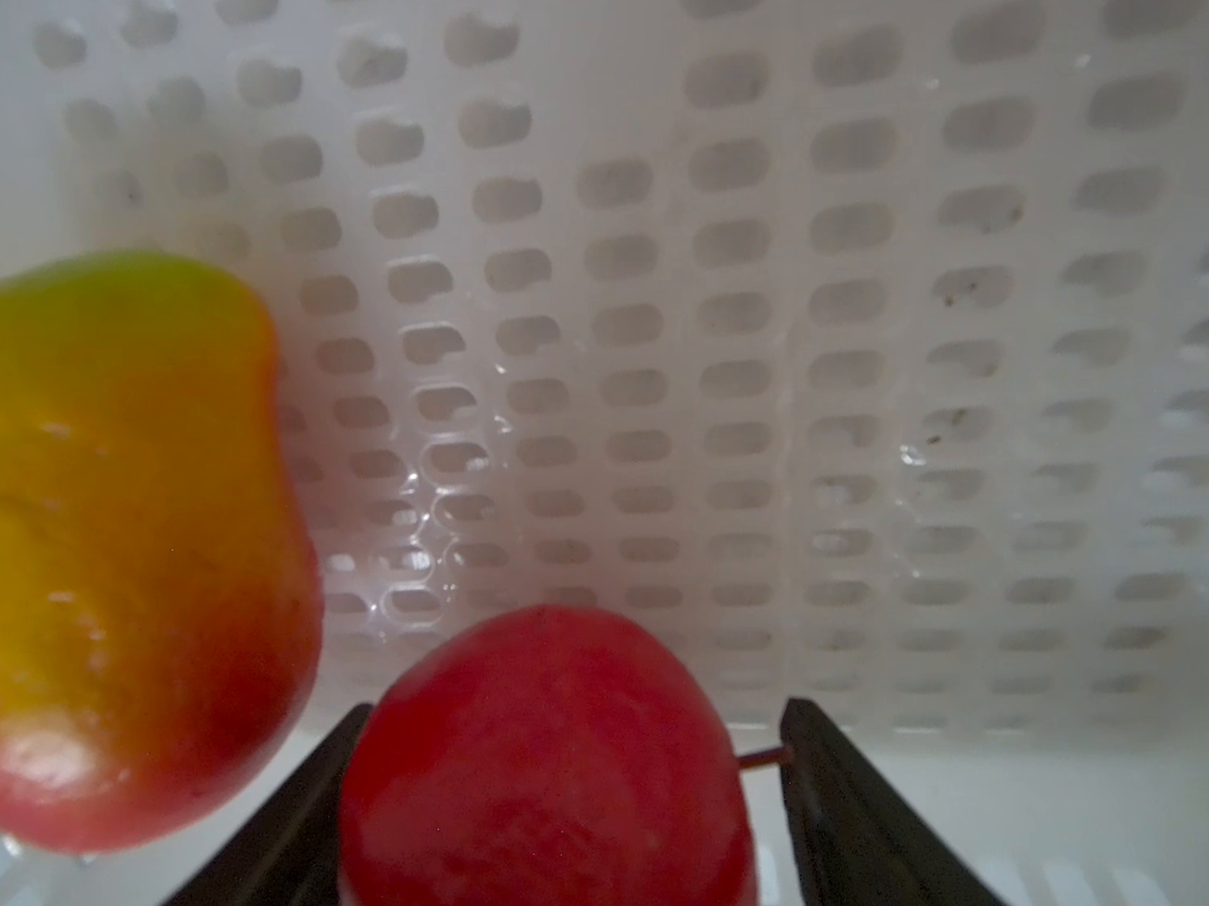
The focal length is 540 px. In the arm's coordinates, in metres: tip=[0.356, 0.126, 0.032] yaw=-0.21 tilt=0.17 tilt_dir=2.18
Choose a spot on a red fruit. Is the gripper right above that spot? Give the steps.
Red fruit: pixel (543, 776)
Going straight down, the gripper lands at: (586, 658)
Error right in the picture ≈ 0.000 m
Error up in the picture ≈ 0.021 m (measured in the arm's xy plane; from this camera angle, the point appears below the landing spot)
Picture right, in the arm's axes = (cos(yaw), sin(yaw)) = (cos(-0.21), sin(-0.21)) = (0.978, -0.208)
Picture up, in the arm's axes = (-sin(yaw), cos(yaw)) = (0.208, 0.978)
Move = error right × picture right + error up × picture up = 0.000 × (0.978, -0.208) + 0.021 × (0.208, 0.978) = (0.004, 0.021) m
Goal = tip + move = (0.356, 0.126) + (0.004, 0.021) = (0.360, 0.147) m
Length of the move = √(0.004² + 0.021²) = 0.021 m
Lined up (within 0.02 m)? 0.021 ≥ 0.02, so no
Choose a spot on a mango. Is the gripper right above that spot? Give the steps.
Mango: pixel (71, 549)
Going straight down, the gripper lands at: (586, 658)
Error right in the picture ≈ -0.054 m
Error up in the picture ≈ 0.046 m
Picture right, in the arm's axes = (cos(yaw), sin(yaw)) = (cos(-0.21), sin(-0.21)) = (0.978, -0.208)
Picture up, in the arm's axes = (-sin(yaw), cos(yaw)) = (0.208, 0.978)
Move = error right × picture right + error up × picture up = -0.054 × (0.978, -0.208) + 0.046 × (0.208, 0.978) = (-0.043, 0.056) m
Goal = tip + move = (0.356, 0.126) + (-0.043, 0.056) = (0.313, 0.182) m
Length of the move = √((-0.043)² + 0.056²) = 0.071 m
Lined up (within 0.02 m)? 0.071 ≥ 0.02, so no
